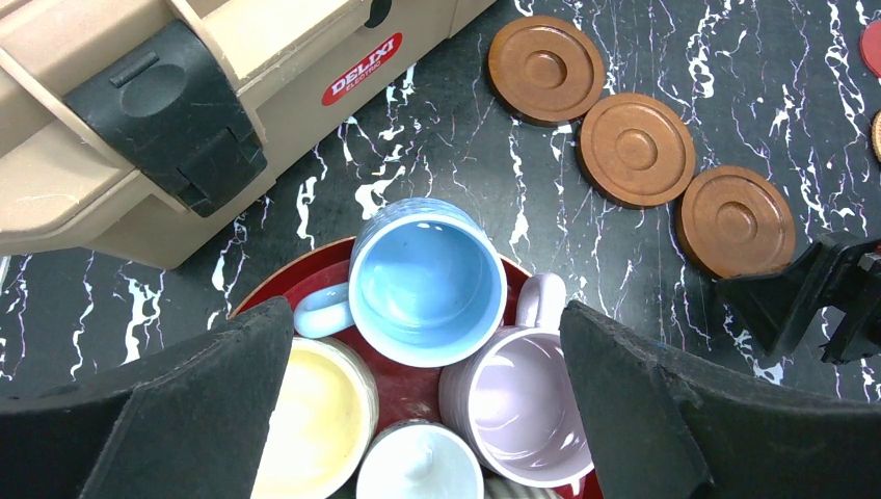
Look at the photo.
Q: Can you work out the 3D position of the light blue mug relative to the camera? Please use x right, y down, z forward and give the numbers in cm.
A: (-0.7, 2.9, 32.4)
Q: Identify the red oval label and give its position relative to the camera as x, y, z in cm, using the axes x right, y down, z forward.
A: (-5.3, -12.5, 31.5)
